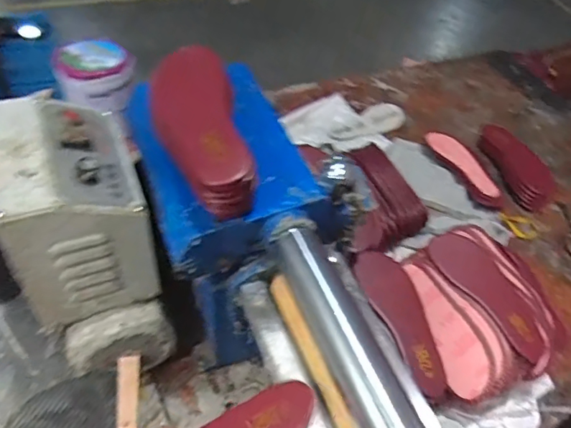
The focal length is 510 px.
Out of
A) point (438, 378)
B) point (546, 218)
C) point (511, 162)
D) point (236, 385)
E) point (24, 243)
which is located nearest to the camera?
point (24, 243)

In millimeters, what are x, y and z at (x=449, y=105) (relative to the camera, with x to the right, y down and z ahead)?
(441, -291, 1352)

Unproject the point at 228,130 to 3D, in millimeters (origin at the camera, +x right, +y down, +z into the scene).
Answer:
(-59, -88, 538)

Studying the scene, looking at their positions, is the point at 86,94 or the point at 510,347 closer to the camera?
the point at 510,347

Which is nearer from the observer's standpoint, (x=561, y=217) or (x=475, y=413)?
(x=475, y=413)

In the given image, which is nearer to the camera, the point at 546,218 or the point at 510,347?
the point at 510,347

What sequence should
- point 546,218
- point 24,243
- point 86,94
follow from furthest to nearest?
point 546,218 > point 86,94 > point 24,243

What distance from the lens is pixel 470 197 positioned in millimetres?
1060

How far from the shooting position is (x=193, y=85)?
0.572 meters

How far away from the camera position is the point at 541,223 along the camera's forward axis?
1.042 metres

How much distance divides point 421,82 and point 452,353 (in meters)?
0.895

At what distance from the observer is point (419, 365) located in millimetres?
701

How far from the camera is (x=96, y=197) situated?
546 millimetres

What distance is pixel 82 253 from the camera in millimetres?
573

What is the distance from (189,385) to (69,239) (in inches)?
13.15

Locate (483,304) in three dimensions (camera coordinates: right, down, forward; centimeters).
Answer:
(29.4, 13.4, 74.3)

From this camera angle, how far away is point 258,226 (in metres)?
0.556

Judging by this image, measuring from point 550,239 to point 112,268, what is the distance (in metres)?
0.846

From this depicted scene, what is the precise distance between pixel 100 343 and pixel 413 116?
970 mm

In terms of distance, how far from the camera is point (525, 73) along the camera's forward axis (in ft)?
4.869

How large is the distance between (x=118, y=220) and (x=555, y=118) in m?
1.201

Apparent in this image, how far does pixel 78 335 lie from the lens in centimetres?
65.4
